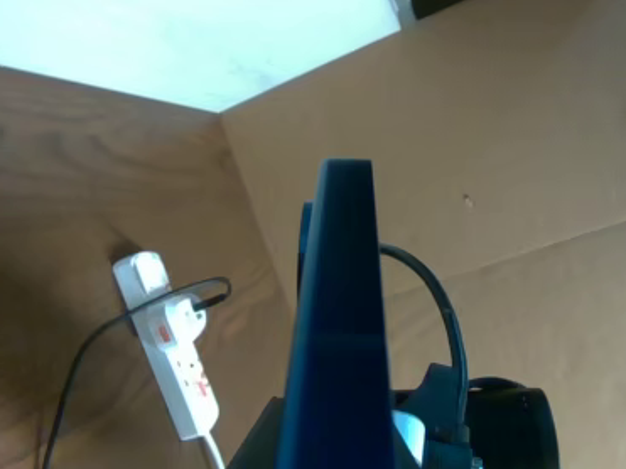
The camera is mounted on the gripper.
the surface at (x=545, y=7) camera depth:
797 millimetres
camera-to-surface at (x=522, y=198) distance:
849 millimetres
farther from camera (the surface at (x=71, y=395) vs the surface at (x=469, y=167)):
The surface at (x=469, y=167)
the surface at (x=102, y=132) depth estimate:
654 millimetres
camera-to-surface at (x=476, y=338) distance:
903 millimetres
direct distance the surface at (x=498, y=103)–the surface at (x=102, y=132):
572 millimetres
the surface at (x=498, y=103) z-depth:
837 millimetres
